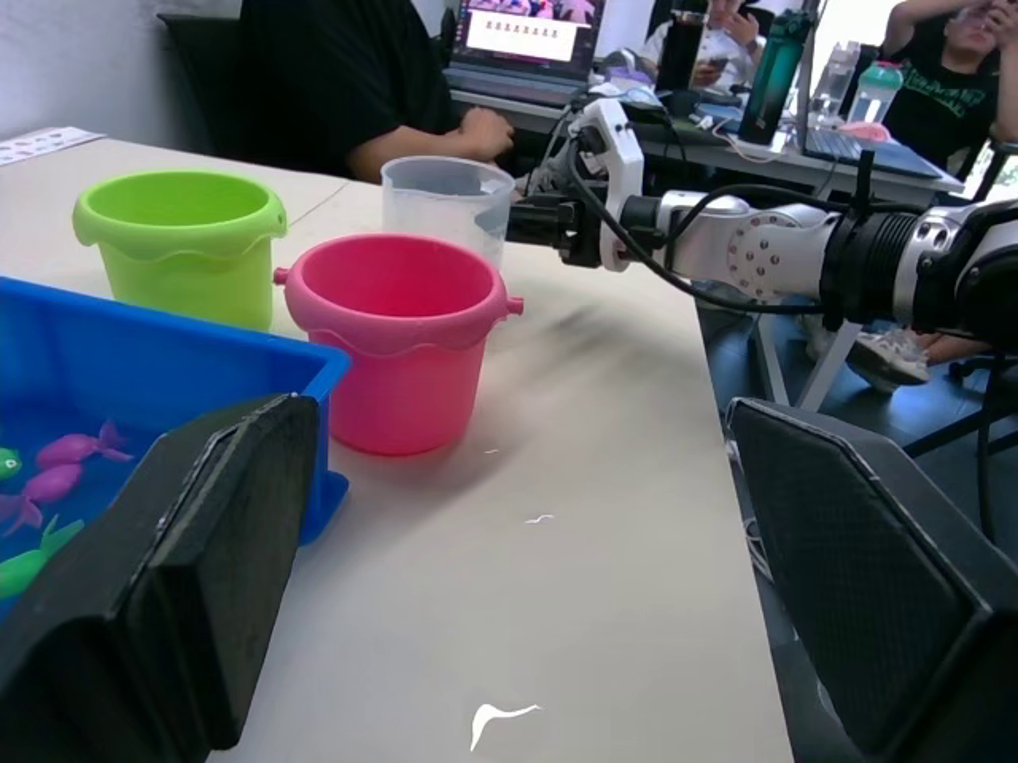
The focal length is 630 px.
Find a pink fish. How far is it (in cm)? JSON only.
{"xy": [72, 449], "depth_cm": 27.1}
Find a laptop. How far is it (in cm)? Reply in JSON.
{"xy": [525, 51], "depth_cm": 132.6}
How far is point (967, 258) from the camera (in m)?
0.296
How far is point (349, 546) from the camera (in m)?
0.265
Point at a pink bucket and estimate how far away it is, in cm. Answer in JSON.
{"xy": [407, 377], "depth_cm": 27.9}
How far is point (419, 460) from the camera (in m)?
0.321
